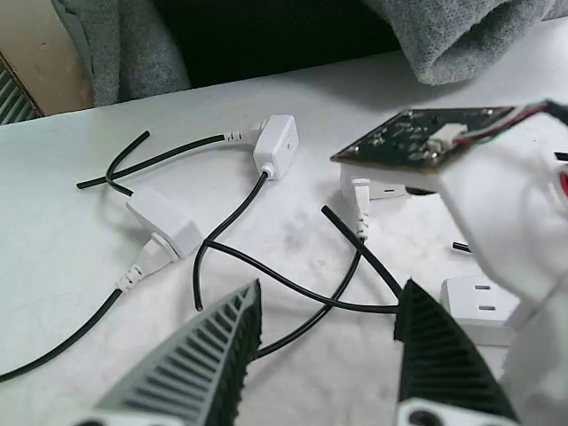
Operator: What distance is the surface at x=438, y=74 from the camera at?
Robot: Depth: 12.5 in.
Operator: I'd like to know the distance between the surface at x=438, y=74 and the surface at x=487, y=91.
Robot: Close to 1.5 in.
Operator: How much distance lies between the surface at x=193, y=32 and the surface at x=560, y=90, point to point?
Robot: It's about 13.2 in.
